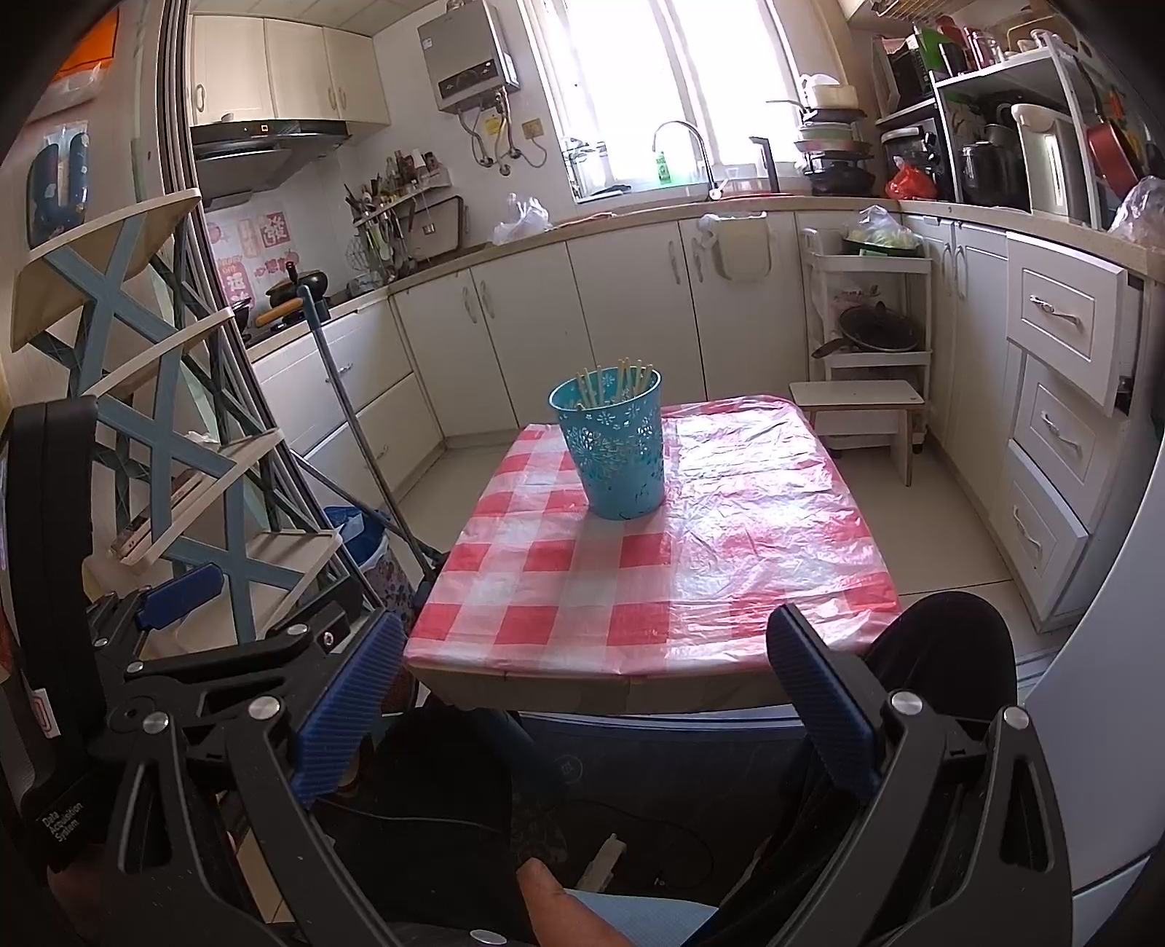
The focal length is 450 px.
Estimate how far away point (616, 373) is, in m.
0.568
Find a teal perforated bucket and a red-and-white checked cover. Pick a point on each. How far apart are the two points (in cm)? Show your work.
Teal perforated bucket: at (614, 446), depth ≈ 49.3 cm
Red-and-white checked cover: at (656, 576), depth ≈ 46.0 cm
Difference in the image plane ≈ 14.4 cm
Depth difference = 49.3 - 46.0 = 3.3 cm
Total distance = sqrt(difference in the image plane^2 + depth difference^2) = sqrt(14.4^2 + 3.3^2) = 14.8 cm
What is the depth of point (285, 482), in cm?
62.4
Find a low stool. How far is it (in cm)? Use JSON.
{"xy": [859, 401], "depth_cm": 100.5}
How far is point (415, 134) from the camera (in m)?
1.538
